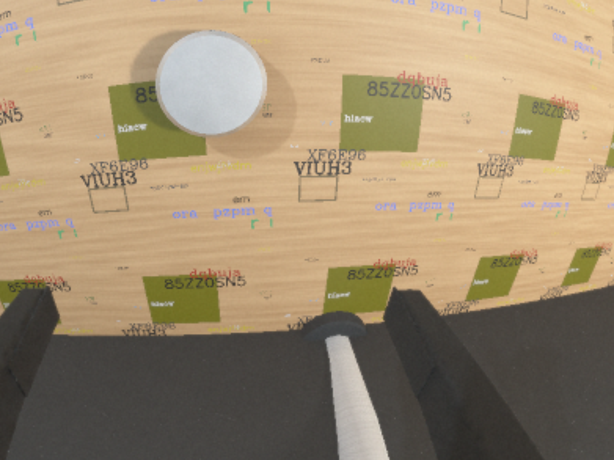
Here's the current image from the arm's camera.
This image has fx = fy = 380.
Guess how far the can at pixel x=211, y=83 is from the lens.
Around 262 millimeters.

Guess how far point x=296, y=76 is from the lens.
Around 305 millimeters.

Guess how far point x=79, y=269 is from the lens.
Around 354 millimeters.

